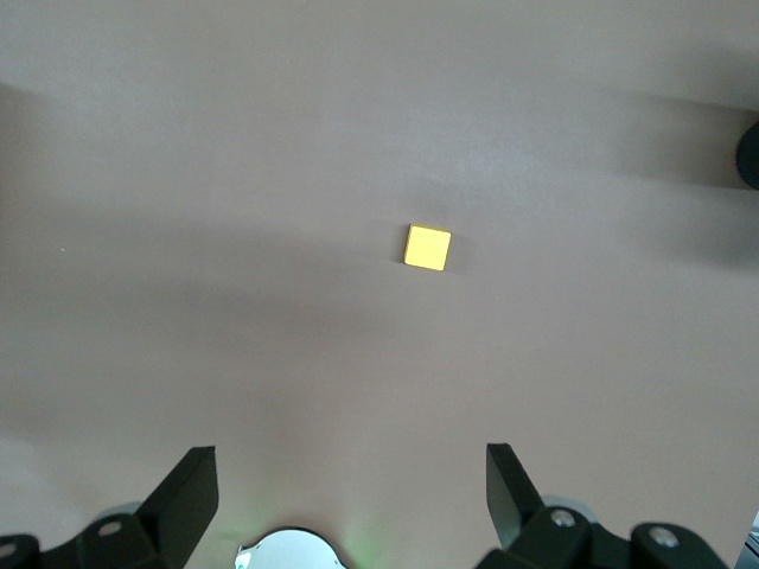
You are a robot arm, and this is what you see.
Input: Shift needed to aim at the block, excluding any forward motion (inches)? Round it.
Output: right 3, up 2
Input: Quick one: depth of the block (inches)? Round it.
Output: 23
